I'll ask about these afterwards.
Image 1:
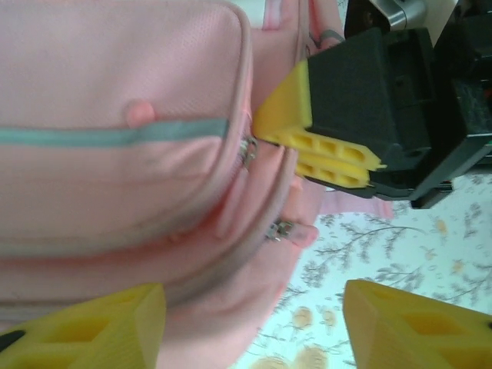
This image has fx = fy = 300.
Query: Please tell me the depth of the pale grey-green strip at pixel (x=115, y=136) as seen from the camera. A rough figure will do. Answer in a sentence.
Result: In this image, the depth of the pale grey-green strip at pixel (x=115, y=136) is roughly 6 in.
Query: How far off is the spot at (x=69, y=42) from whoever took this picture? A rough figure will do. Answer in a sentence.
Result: The spot at (x=69, y=42) is at a depth of 7 in.
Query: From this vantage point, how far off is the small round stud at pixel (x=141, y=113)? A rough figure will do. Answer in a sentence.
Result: The z-distance from the camera to the small round stud at pixel (x=141, y=113) is 6 in.
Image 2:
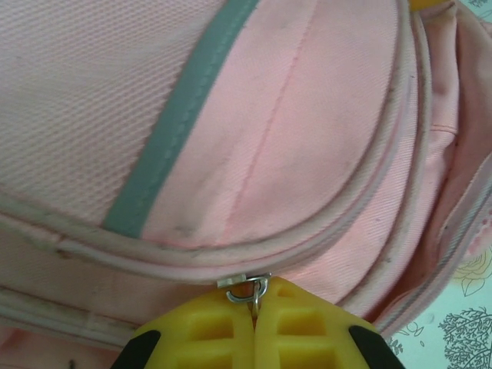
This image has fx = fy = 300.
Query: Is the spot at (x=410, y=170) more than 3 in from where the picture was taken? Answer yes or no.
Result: Yes
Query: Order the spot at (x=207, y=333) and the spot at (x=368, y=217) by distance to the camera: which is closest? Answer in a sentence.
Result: Of the spot at (x=207, y=333) and the spot at (x=368, y=217), the one in front from the camera's view is the spot at (x=207, y=333).
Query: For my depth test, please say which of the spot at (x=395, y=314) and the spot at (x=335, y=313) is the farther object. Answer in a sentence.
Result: Ranking the spot at (x=395, y=314) and the spot at (x=335, y=313) by depth, the farther comes out as the spot at (x=395, y=314).
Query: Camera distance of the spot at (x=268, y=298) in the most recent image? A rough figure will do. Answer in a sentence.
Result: From where the picture was taken, the spot at (x=268, y=298) in the most recent image is about 3 in away.
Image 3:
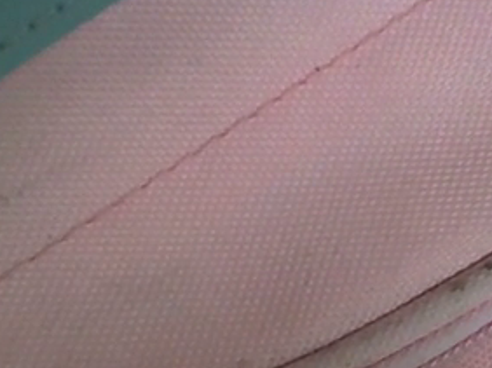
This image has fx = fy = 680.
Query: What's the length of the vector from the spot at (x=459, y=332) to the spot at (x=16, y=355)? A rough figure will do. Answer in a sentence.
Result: The actual distance between the spot at (x=459, y=332) and the spot at (x=16, y=355) is close to 2 in.
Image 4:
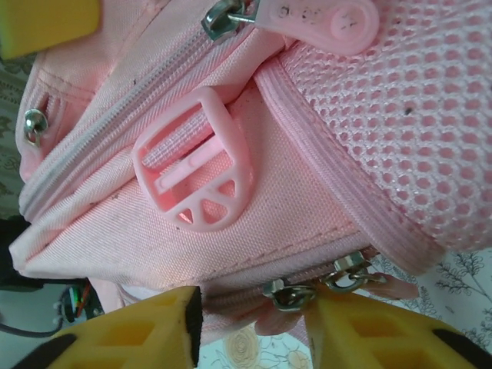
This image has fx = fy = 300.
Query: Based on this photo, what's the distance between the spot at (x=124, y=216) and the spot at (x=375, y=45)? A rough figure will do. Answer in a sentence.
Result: The spot at (x=124, y=216) and the spot at (x=375, y=45) sit about 4 in from each other.
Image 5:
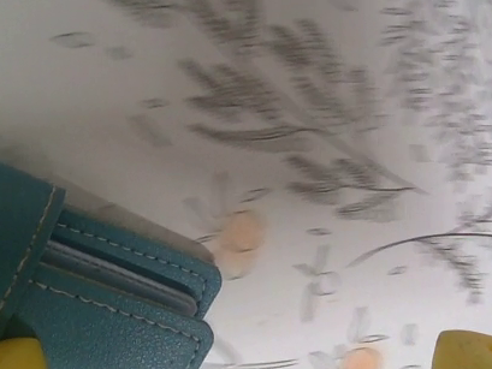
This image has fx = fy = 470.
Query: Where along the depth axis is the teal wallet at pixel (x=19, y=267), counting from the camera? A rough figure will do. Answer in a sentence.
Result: The camera is separated from the teal wallet at pixel (x=19, y=267) by 3 in.
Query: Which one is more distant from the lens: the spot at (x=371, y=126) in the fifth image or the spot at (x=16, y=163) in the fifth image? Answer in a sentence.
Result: Ranking the spot at (x=371, y=126) in the fifth image and the spot at (x=16, y=163) in the fifth image by depth, the farther comes out as the spot at (x=371, y=126) in the fifth image.
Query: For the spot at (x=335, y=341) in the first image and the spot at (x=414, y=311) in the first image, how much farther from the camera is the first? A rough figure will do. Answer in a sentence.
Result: Relative to the camera, the spot at (x=335, y=341) in the first image is deeper than the spot at (x=414, y=311) in the first image by 8 in.
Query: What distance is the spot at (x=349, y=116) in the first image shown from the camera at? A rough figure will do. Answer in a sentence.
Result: Along the camera's viewing axis, the spot at (x=349, y=116) in the first image shown is 5 in out.
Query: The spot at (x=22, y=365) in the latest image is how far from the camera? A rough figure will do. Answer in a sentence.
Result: The distance between the camera and the spot at (x=22, y=365) in the latest image comes out to 3 in.
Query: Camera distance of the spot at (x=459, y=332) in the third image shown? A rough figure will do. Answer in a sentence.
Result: The depth at the spot at (x=459, y=332) in the third image shown is 3 in.
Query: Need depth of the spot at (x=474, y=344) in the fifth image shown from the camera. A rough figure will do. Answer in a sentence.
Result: The distance between the lens and the spot at (x=474, y=344) in the fifth image shown is 3 in.
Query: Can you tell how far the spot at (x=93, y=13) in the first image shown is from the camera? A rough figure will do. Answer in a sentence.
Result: The spot at (x=93, y=13) in the first image shown lies at roughly 7 in from the camera.
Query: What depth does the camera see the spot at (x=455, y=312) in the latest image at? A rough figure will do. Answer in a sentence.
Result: Looking through the camera, the spot at (x=455, y=312) in the latest image is about 6 in away.
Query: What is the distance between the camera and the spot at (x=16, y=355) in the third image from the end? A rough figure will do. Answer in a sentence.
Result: The spot at (x=16, y=355) in the third image from the end has a depth from the camera of 3 in.
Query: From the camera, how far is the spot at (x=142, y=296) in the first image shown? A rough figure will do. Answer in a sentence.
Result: The z-distance from the camera to the spot at (x=142, y=296) in the first image shown is 3 in.
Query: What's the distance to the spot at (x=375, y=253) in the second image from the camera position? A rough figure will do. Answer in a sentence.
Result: Seen from the camera, the spot at (x=375, y=253) in the second image lies at a depth of 4 in.
